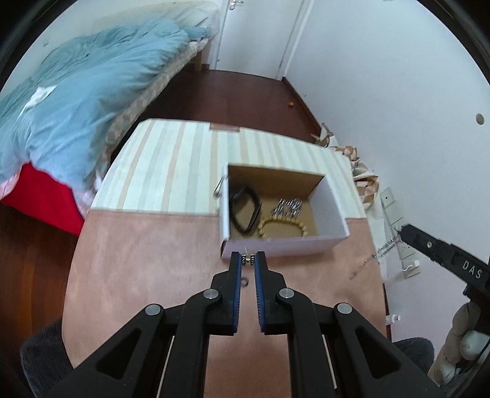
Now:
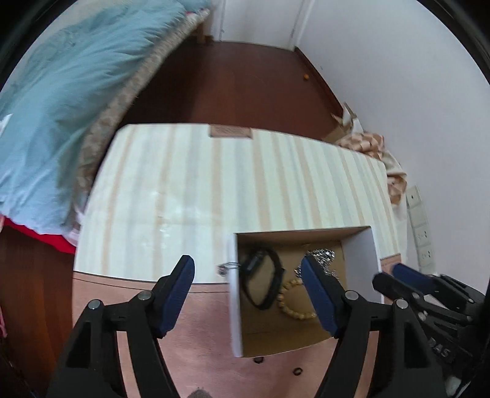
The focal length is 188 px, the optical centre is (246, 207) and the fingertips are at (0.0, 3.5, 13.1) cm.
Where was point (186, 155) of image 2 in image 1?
[193, 139]
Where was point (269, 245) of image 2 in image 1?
[252, 188]
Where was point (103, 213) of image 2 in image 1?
[126, 168]
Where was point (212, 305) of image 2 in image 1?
[206, 230]
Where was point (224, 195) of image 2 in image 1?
[219, 162]
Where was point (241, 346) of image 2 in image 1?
[228, 230]
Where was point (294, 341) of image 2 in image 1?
[271, 245]
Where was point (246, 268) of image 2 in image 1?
[233, 196]
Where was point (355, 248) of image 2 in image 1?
[317, 197]
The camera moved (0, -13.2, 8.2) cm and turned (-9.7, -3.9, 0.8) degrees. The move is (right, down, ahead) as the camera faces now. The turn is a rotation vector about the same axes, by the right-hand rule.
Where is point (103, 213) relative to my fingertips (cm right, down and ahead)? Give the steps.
In image 1: (126, 168)
Lens distortion: too large to triangulate
Estimated depth ≈ 22.1 cm
Right of the camera ≈ -21.1 cm
Down from the camera ≈ 0.9 cm
From the fingertips = (right, down, depth) - fingertips = (-21.1, 0.9, 22.1) - (0.0, 3.5, 13.1) = (-21.1, -2.6, 9.0) cm
Between the fingers? no
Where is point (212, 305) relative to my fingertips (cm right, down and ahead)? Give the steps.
In image 1: (206, 230)
Lens distortion: too large to triangulate
Estimated depth ≈ 20.4 cm
Right of the camera ≈ -4.0 cm
Down from the camera ≈ 11.9 cm
From the fingertips = (right, down, depth) - fingertips = (-4.0, 11.9, 20.4) - (0.0, 3.5, 13.1) = (-4.0, 8.4, 7.3) cm
Between the fingers? no
